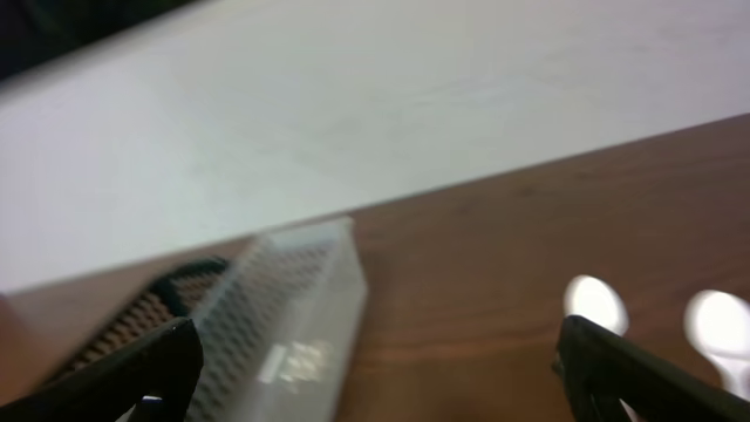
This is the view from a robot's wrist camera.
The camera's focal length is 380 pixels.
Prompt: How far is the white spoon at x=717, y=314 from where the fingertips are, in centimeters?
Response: Looks like 30.4 cm.

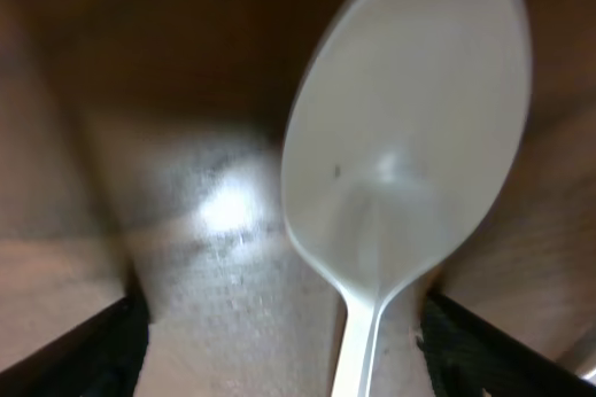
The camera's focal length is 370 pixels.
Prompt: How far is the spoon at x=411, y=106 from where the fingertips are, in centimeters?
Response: Looks like 6.2 cm.

